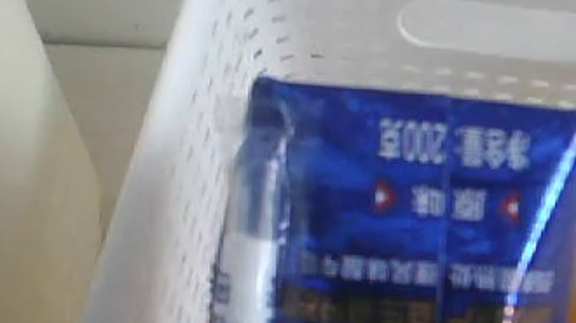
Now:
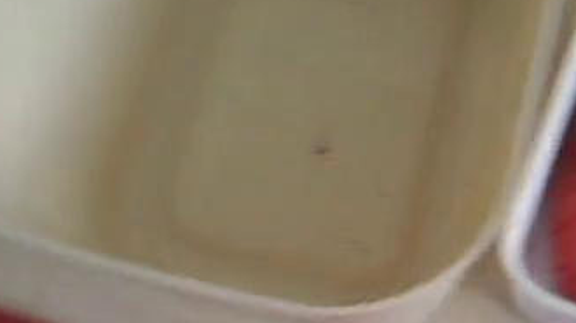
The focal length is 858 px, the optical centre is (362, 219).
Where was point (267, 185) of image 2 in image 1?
out of view
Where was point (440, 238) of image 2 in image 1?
out of view
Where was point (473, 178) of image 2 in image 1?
out of view
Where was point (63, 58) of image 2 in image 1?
out of view
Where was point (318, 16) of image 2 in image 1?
out of view
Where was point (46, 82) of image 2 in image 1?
out of view
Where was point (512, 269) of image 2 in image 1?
out of view
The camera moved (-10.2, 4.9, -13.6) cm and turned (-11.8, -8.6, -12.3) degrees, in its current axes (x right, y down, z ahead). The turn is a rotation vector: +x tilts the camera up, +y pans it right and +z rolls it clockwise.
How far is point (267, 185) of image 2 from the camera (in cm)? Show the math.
Same point in image 1: out of view, so can't triangulate
Estimated depth ≈ 37.9 cm
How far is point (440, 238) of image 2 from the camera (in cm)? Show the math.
Same point in image 1: out of view, so can't triangulate
Estimated depth ≈ 36.2 cm
